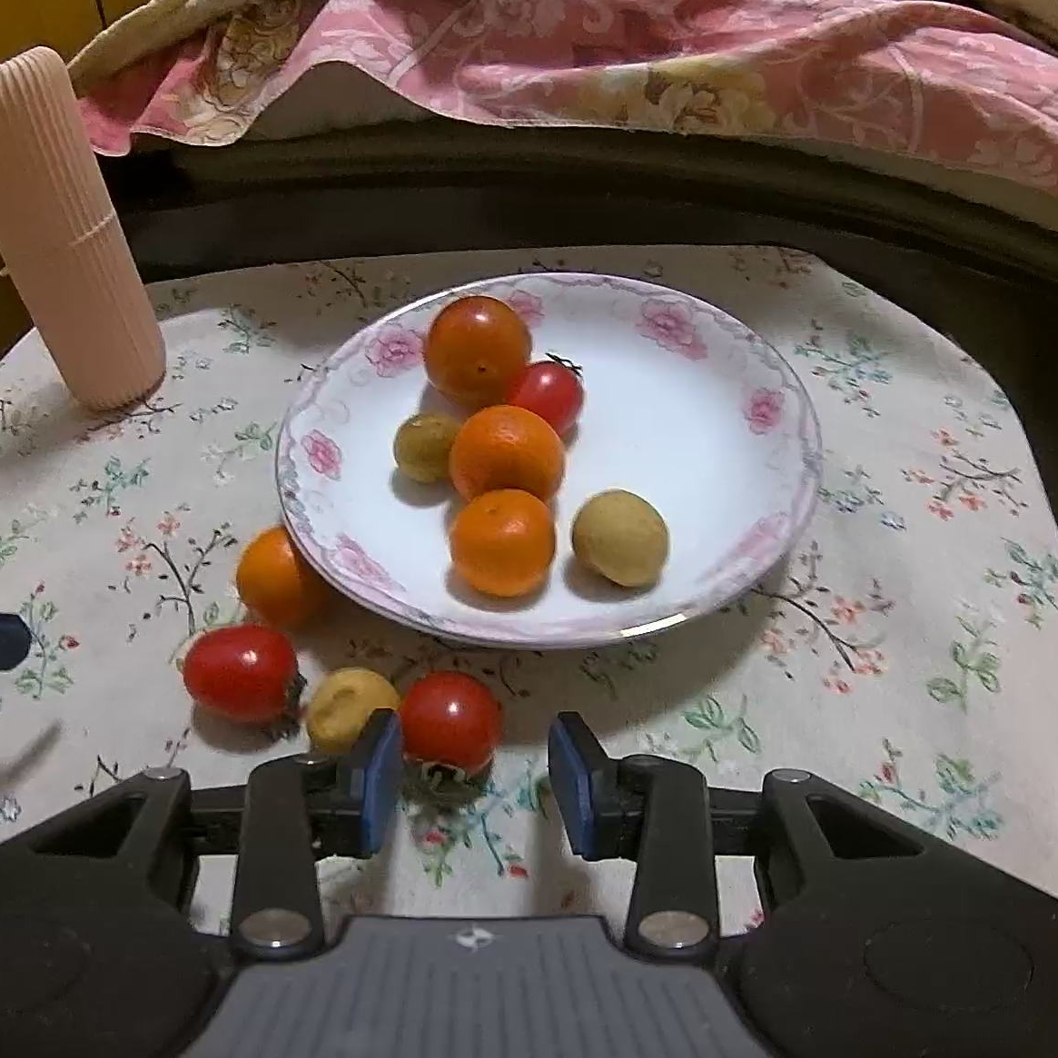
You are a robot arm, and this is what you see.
Can the hand, opened 0.68 inches, get around the tangerine at column 504, row 540? Return a boolean. Answer: False
Distance from camera: which is greater, the rose-patterned plate or the small tan fruit at column 620, row 536? Reply in plain English. Answer: The rose-patterned plate.
Give your best guess for how wide the small tan fruit at column 620, row 536 is. Reply in plain English. Answer: Close to 1.1 inches.
What is the depth value of the ribbed pink cylinder? Reply in plain English. Answer: I'd say 7.1 inches.
